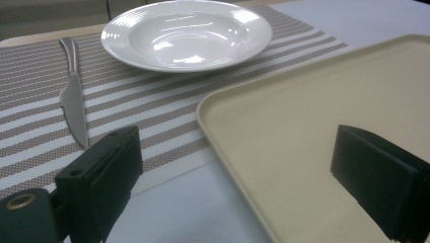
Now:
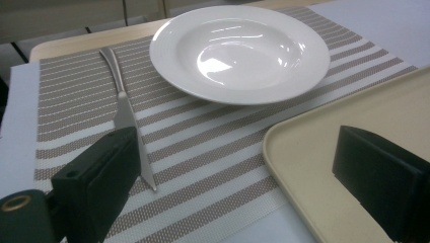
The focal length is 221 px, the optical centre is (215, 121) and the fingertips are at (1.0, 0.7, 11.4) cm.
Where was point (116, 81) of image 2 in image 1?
[70, 63]
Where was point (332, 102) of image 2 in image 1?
[272, 74]
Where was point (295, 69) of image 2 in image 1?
[240, 46]
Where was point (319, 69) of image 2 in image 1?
[260, 44]
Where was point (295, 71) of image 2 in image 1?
[240, 48]
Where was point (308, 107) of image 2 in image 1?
[250, 79]
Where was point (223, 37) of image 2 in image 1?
[175, 27]
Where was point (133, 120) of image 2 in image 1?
[80, 95]
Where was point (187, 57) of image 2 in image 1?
[139, 42]
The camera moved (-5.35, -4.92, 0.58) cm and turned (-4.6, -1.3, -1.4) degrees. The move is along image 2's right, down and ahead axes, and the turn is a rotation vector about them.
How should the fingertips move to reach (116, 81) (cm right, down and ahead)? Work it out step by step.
Same point in image 1: (70, 63)
Lens distortion: small
With the camera's turn undone = (70, 63) rotated by (4.6, 1.3, 1.4) degrees = (75, 41)
Shift in x = 75 - 116 = -41 px
Pixels from centre = 75 - 215 = -140 px
Depth = (focal length * move right - pixels from centre * move ahead) / shift = (221 * (-5.35) - (-140) * 0.58) / (-41) = (-1182.35 - (-81.2)) / (-41) = -1101.15 / (-41) = 26.9 cm
Right of the camera: about -12.1 cm
Down from the camera: about -5.0 cm
Offset = (right, down, depth) - fingertips = (-12.1, -5.0, 26.9) - (1.0, 0.7, 11.4) = (-13.1, -5.7, 15.5) cm
Between the fingers? no
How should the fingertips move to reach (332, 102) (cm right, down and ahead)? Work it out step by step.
Same point in image 1: (272, 74)
Lens distortion: small
With the camera's turn undone = (272, 74) rotated by (4.6, 1.3, 1.4) degrees = (280, 56)
Shift in x = 280 - 332 = -52 px
Pixels from centre = 280 - 215 = 65 px
Depth = (focal length * move right - pixels from centre * move ahead) / shift = (221 * (-5.35) - 65 * 0.58) / (-52) = (-1182.35 - 37.7) / (-52) = -1220.05 / (-52) = 23.5 cm
Right of the camera = (x - centre x) * depth / focal length = (332 - 215) * 23.5 / 221 = 12.4 cm
Down from the camera = (y - centre y) * depth / focal length = (102 - 121) * 23.5 / 221 = -2.0 cm
Offset = (right, down, depth) - fingertips = (12.4, -2.0, 23.5) - (1.0, 0.7, 11.4) = (11.4, -2.7, 12.1) cm
Between the fingers? no
